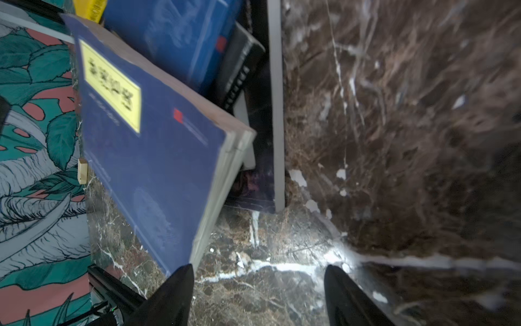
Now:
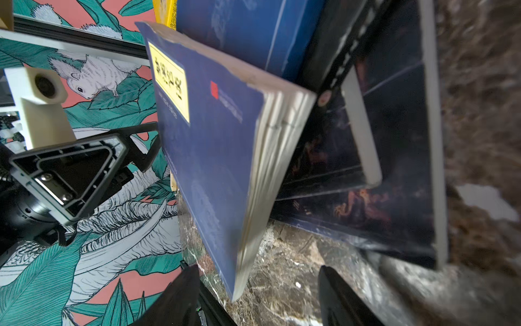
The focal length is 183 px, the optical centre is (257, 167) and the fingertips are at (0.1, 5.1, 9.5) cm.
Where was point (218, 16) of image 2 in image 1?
[151, 36]
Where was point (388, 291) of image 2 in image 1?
[261, 236]
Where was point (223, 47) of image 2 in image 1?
[155, 59]
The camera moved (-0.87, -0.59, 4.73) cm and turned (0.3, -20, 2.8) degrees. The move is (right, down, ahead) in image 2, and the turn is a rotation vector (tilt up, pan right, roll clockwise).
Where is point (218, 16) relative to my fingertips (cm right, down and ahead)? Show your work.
In image 1: (151, 36)
Lens distortion: small
Corrected for the turn = (151, 36) rotated by (-0.3, 20, -2.8) degrees = (219, 57)
Shift in y = 57 − 16 = 41 px
Pixels from centre = 57 − 167 = -110 px
Depth = (focal length × move down − pixels from centre × move ahead) ÷ shift = (183 × (-0.59) − (-110) × 4.73) ÷ 41 = (-107.97 − (-520.3)) ÷ 41 = 412.33 ÷ 41 = 10.1 cm
Right of the camera ≈ -2.2 cm
Down from the camera ≈ -7.8 cm
From the fingertips = (right, down, depth) − fingertips = (-2.2, -7.8, 10.1) − (0.1, 5.1, 9.5) = (-2.3, -12.9, 0.6) cm
Is that point where the fingertips would close? no
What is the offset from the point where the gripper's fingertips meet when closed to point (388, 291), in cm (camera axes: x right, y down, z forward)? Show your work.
In image 1: (261, 236)
Lens distortion: small
Corrected for the turn = (261, 236) rotated by (-0.3, 20, -2.8) degrees = (332, 240)
Shift in x = 332 − 388 = -56 px
Pixels from centre = 332 − 257 = 75 px
Depth = (focal length × move right − pixels from centre × move ahead) ÷ shift = (183 × (-0.87) − 75 × 4.73) ÷ (-56) = (-159.21 − 354.75) ÷ (-56) = -513.96 ÷ (-56) = 9.2 cm
Right of the camera ≈ 6.6 cm
Down from the camera ≈ 5.8 cm
From the fingertips = (right, down, depth) − fingertips = (6.6, 5.8, 9.2) − (0.1, 5.1, 9.5) = (6.5, 0.7, -0.3) cm
Is that point where the fingertips would close? no
